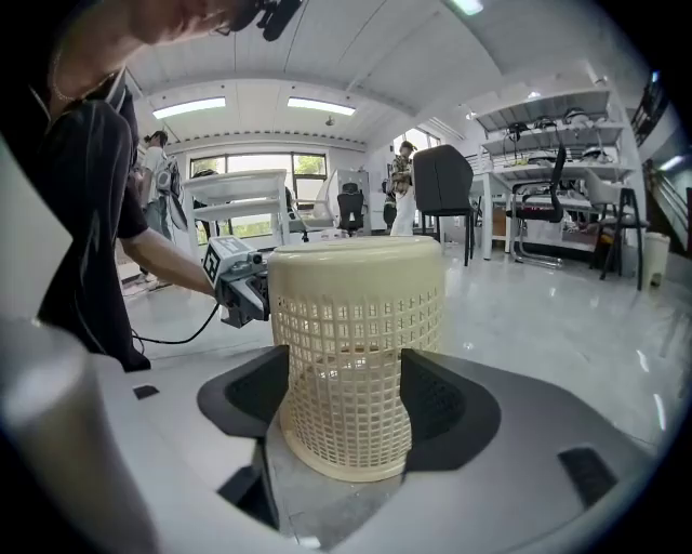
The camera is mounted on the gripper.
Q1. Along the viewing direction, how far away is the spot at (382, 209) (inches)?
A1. roughly 167.3 inches

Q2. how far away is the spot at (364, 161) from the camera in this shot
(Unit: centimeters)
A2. roughly 433.7 centimeters

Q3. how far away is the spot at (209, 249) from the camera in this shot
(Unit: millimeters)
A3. roughly 235 millimeters

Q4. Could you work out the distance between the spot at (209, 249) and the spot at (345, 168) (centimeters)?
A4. roughly 485.7 centimeters

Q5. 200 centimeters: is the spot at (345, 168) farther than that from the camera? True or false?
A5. true

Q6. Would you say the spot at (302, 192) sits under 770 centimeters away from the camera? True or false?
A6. true

